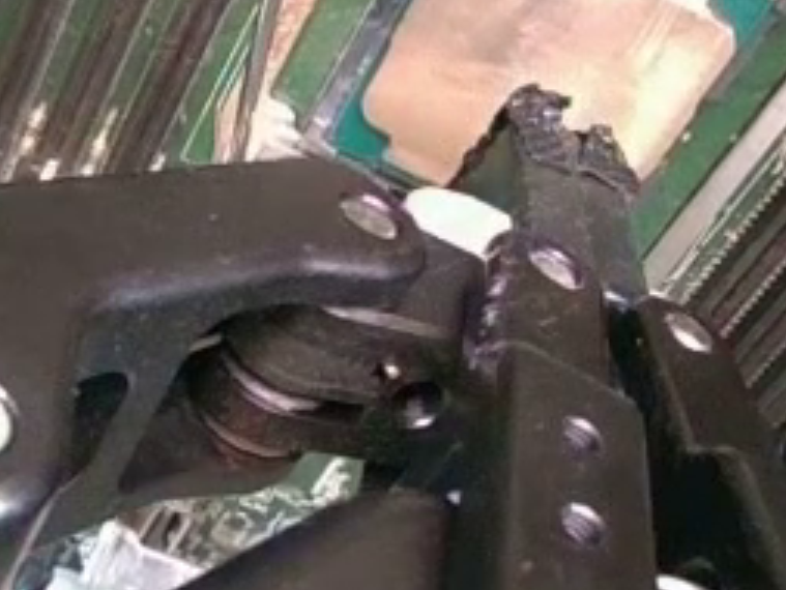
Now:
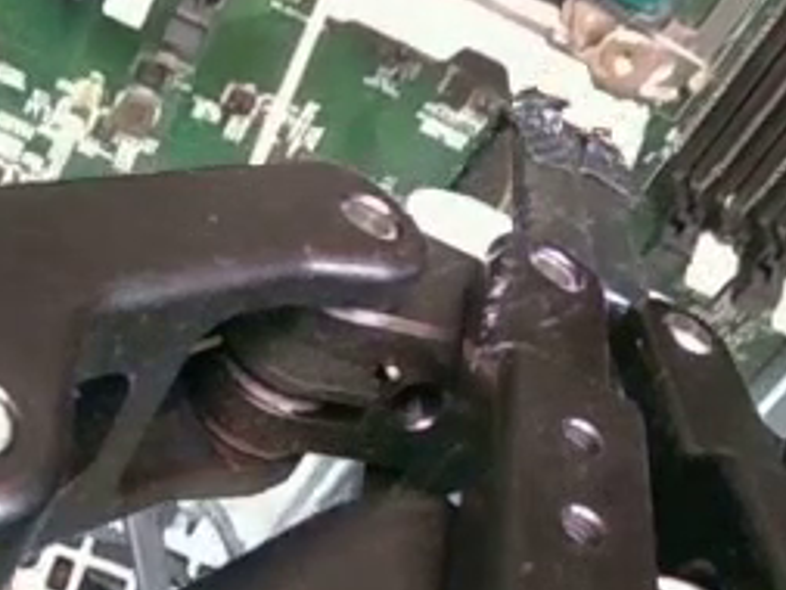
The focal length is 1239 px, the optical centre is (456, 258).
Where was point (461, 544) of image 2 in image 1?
on the gripper
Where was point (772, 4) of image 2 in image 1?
[715, 245]
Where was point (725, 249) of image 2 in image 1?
hidden
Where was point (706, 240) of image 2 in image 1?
hidden
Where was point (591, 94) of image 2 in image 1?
hidden
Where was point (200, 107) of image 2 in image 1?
hidden
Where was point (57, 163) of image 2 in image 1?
out of view
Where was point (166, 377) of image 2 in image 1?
on the gripper
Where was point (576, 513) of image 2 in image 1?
on the gripper
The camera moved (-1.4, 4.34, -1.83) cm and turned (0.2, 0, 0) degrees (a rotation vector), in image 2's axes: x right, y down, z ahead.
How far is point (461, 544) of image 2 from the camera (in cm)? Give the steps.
In image 1: it moves with the camera, so can't triangulate
Depth by eye ≈ 8.1 cm
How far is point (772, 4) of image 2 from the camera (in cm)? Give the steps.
In image 1: (715, 245)
Lens distortion: small
Corrected for the turn = (715, 245) rotated by (-0.2, 0, 0) degrees = (715, 249)
Parallax in y = 249 − 4 = 245 px
Pixels from centre = 249 − 258 = -9 px
Depth = (focal length × move down − pixels from centre × move ahead) / parallax = (1239 × 4.34 − (-9) × (-1.83)) / 245 = (5377.26 − 16.47) / 245 = 5360.79 / 245 = 21.9 cm
